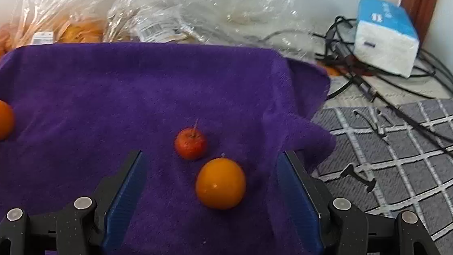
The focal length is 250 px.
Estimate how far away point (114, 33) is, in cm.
27.4
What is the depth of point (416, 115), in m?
0.206
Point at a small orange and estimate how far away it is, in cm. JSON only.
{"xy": [222, 177], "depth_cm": 14.0}
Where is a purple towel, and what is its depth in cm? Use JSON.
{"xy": [87, 104], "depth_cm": 22.3}
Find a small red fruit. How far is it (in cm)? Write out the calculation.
Position in the image: (190, 144)
Edges: (180, 131), (201, 157)
Size in pixels = √((201 − 180)² + (157 − 131)²) = 33 px
Actual size ≈ 2.4 cm
Depth = focal length × actual size ÷ size in pixels = 250 × 2.4 ÷ 33 = 18.2 cm
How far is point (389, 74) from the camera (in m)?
0.262
